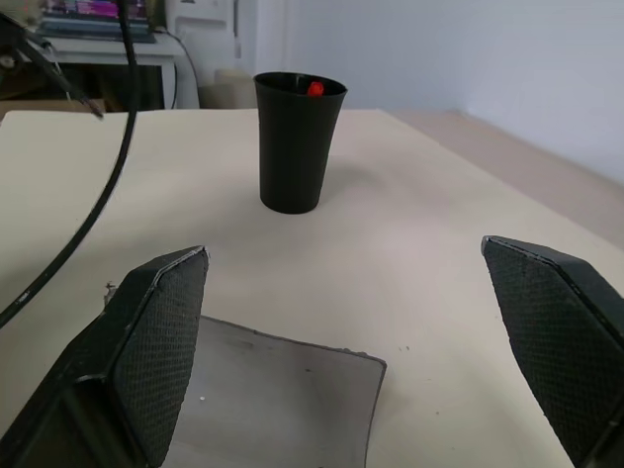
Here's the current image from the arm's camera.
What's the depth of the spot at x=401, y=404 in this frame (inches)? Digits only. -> 8.0
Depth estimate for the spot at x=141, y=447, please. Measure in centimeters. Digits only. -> 6.3
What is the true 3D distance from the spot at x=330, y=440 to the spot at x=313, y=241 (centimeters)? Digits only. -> 17.6
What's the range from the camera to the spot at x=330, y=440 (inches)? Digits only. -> 7.3
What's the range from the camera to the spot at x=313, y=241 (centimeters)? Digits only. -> 33.5
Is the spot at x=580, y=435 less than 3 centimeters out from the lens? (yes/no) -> No.
